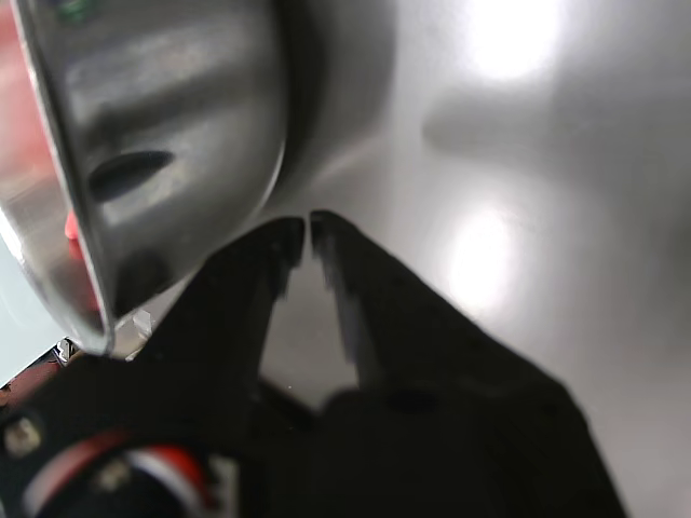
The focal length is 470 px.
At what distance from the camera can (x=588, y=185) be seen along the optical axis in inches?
4.92

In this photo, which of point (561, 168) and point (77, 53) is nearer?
point (77, 53)

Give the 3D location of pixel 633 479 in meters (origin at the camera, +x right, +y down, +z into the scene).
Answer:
(0.146, 0.107, 0.164)

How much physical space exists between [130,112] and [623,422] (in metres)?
0.21

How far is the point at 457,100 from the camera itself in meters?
0.14

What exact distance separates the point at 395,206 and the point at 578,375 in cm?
10.1

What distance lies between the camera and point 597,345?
149mm

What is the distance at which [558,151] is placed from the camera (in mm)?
126

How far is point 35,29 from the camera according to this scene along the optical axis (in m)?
0.07

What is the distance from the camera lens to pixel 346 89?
0.16m

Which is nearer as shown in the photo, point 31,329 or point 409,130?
point 409,130

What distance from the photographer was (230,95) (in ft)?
0.44

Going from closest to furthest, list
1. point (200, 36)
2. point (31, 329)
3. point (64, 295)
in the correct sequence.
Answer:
point (200, 36) < point (64, 295) < point (31, 329)

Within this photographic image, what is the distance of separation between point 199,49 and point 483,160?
9.6 centimetres

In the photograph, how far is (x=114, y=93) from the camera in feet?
0.33

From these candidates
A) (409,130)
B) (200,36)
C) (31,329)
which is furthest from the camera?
(31,329)

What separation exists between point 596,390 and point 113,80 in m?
0.20

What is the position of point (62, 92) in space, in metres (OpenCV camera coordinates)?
(-0.062, -0.039, 0.085)

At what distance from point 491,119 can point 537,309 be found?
0.07 metres

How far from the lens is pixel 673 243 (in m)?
0.11

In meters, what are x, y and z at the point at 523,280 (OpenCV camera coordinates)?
(0.068, 0.006, 0.158)

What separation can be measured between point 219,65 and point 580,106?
4.25 inches
